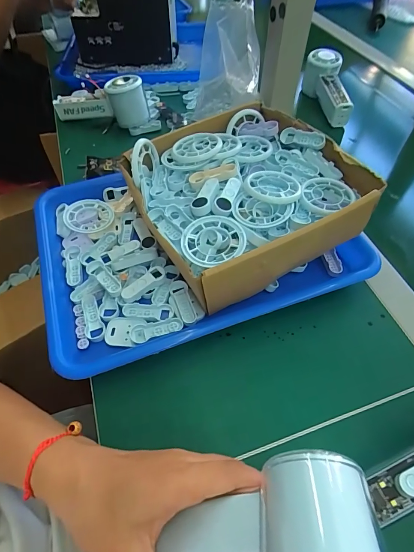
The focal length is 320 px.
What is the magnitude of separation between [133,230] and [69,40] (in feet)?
1.981

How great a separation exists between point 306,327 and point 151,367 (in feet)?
0.514

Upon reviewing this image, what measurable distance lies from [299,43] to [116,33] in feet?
1.219

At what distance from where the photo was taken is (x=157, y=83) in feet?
1.918

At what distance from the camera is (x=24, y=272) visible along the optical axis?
820 mm

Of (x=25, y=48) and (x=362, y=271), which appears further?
(x=25, y=48)

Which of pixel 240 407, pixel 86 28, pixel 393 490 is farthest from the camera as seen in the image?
pixel 86 28

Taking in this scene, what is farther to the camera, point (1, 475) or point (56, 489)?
point (1, 475)

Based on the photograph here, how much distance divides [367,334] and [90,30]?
0.691 meters

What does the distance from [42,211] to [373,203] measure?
356 millimetres

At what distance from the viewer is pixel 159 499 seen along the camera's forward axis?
18.4cm

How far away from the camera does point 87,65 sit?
0.638 meters

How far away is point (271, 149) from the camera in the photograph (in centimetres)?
36.0

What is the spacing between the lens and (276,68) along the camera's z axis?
0.443 metres

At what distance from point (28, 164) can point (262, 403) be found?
82.1 centimetres

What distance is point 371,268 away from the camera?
327mm

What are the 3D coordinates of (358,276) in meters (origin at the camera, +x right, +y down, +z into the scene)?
(0.151, 0.000, 0.324)

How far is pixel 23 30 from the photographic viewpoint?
787 millimetres

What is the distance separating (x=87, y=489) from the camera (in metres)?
0.195

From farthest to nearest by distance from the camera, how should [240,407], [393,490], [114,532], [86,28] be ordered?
[86,28]
[240,407]
[393,490]
[114,532]

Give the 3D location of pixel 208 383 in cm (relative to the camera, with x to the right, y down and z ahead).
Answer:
(0.1, 10.5, 31.6)

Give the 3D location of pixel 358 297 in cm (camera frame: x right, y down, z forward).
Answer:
(15.4, 2.1, 32.9)

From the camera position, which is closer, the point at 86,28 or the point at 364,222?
the point at 364,222
